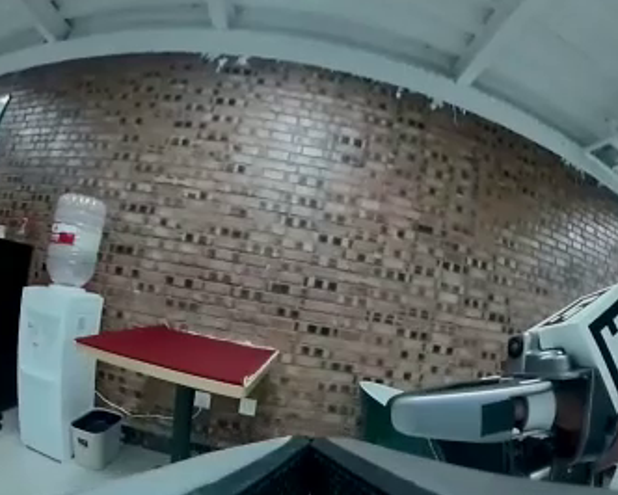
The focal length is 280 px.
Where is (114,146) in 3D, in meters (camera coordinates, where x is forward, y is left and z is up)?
(1.451, 1.113, 0.634)

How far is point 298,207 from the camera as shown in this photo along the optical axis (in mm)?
1482

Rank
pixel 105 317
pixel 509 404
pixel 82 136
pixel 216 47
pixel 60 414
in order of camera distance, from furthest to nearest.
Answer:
1. pixel 216 47
2. pixel 82 136
3. pixel 105 317
4. pixel 60 414
5. pixel 509 404

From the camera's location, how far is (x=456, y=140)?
1.661 metres

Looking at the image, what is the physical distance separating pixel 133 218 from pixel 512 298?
7.451ft

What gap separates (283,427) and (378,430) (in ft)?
1.979

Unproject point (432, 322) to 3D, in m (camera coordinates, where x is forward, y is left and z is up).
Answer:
(1.450, -0.691, -0.400)

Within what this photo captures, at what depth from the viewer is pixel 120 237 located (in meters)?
1.366

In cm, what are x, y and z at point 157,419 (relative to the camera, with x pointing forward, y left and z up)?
(120.4, 82.2, -89.1)

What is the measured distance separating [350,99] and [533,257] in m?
1.520

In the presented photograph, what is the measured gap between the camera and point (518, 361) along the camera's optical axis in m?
0.168

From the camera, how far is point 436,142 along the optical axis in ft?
5.379

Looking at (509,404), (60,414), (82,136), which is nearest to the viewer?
(509,404)

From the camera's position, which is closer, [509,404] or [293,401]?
[509,404]

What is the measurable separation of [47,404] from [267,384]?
1072 mm

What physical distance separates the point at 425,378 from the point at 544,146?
1.919m

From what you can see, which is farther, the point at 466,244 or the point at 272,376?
the point at 466,244

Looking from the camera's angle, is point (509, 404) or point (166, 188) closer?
point (509, 404)

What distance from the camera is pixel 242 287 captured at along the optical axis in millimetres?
1384

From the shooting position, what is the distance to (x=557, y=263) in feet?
5.303

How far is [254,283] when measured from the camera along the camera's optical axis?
1.392 metres

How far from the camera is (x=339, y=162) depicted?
5.078 ft

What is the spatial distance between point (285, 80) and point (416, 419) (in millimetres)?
1848
